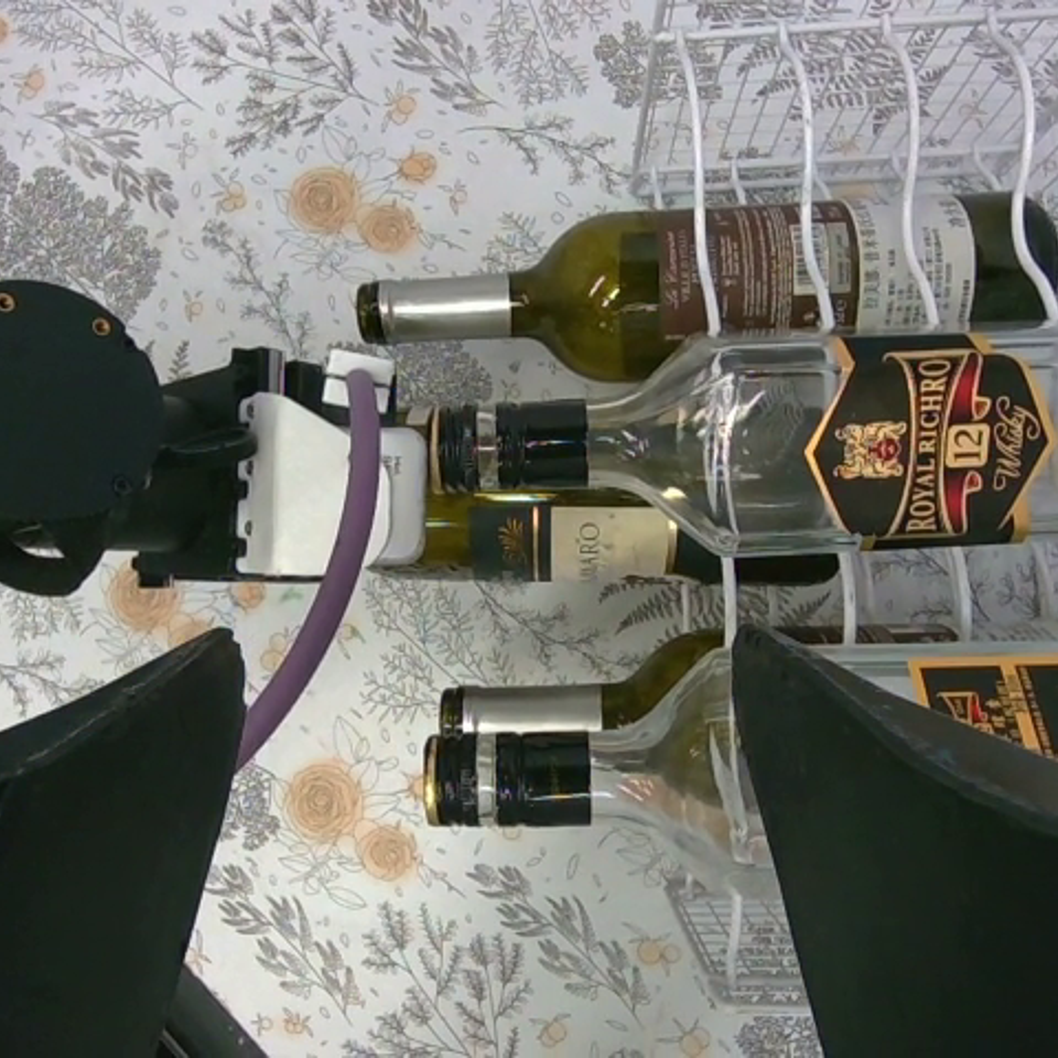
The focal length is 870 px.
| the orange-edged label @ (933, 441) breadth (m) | 0.068 |
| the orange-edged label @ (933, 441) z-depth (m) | 0.242 |
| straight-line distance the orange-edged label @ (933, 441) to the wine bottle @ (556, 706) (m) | 0.178 |
